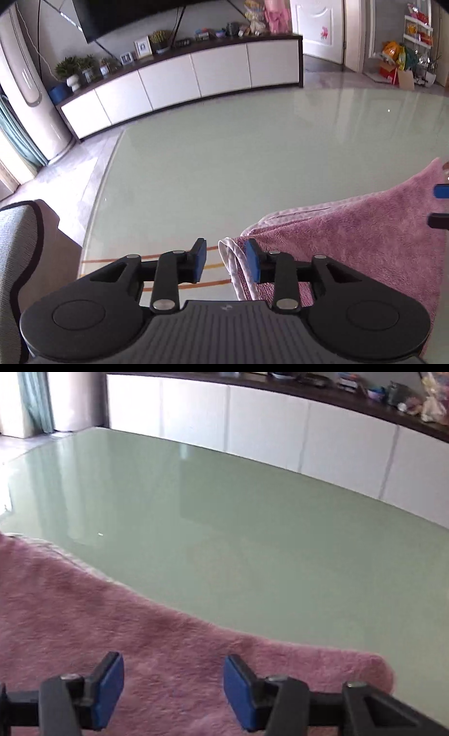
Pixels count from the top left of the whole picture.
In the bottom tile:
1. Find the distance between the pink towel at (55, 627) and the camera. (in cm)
roughly 20.6 cm
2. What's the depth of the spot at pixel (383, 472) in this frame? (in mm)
roughly 1315 mm
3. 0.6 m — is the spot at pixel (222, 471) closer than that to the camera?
yes
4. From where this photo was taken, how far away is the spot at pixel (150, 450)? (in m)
roughly 0.483 m
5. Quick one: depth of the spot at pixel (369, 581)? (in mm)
roughly 284 mm
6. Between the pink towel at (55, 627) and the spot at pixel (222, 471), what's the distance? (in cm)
roughly 29.1 cm
